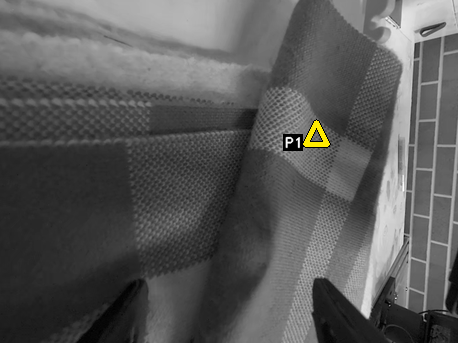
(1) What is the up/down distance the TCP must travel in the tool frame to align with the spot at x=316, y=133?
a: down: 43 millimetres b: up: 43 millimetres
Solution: b
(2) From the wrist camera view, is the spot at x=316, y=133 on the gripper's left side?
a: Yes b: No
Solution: b
